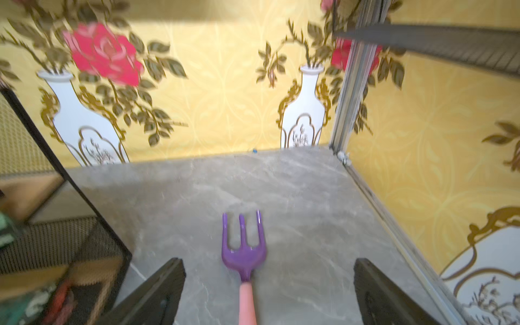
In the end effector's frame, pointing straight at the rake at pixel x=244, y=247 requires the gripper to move down.
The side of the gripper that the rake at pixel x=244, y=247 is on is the left.
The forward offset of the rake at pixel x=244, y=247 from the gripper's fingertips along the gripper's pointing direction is 14.9 cm.
